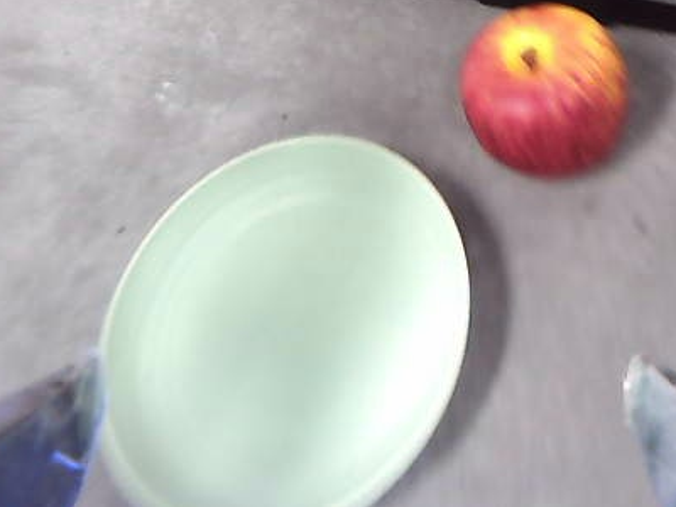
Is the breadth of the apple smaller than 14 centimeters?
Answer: Yes.
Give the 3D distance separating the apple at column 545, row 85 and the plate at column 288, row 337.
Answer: 17.7 centimeters.
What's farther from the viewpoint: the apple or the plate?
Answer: The plate.
